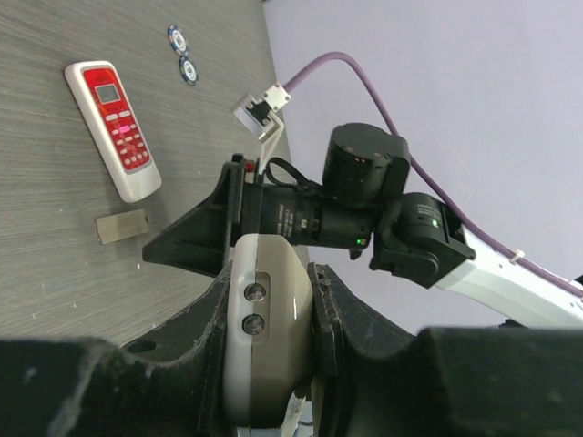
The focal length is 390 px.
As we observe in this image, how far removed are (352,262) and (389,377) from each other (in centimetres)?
85.0

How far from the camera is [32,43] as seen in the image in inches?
12.55

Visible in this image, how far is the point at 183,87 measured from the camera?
20.33 inches

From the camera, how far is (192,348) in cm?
6.9

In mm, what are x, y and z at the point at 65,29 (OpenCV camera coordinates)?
(-206, -172, 352)

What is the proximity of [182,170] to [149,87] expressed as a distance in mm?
102

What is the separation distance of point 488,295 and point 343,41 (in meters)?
0.658

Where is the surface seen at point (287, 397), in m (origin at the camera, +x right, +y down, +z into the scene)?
(-0.001, 0.039, 0.086)

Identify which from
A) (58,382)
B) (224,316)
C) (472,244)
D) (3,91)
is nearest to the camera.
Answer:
(58,382)

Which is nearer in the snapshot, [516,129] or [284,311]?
[284,311]

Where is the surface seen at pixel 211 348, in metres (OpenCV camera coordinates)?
(-0.014, 0.023, 0.069)

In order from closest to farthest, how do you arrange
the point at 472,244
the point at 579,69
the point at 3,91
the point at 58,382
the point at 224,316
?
the point at 58,382, the point at 224,316, the point at 3,91, the point at 472,244, the point at 579,69

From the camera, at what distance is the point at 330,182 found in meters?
0.338

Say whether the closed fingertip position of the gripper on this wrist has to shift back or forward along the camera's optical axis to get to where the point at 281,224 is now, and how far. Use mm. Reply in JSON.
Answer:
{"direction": "forward", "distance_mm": 205}

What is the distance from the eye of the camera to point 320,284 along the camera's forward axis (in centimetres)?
11.5

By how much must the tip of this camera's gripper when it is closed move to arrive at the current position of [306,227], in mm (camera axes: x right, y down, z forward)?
(18, -11, 211)

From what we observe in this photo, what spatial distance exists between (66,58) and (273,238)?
13.53 inches

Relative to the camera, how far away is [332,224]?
362mm

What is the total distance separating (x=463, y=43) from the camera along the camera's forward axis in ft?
2.553

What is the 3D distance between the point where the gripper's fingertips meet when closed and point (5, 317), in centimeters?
22.9

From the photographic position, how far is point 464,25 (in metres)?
0.775

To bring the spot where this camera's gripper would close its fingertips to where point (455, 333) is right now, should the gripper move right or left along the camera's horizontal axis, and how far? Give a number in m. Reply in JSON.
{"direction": "right", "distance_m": 0.019}

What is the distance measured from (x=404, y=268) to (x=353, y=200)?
0.079 meters

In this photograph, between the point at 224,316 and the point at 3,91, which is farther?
the point at 3,91

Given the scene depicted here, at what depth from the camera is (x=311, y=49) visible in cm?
87.2

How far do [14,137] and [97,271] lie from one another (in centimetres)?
12.5

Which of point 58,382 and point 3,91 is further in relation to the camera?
point 3,91
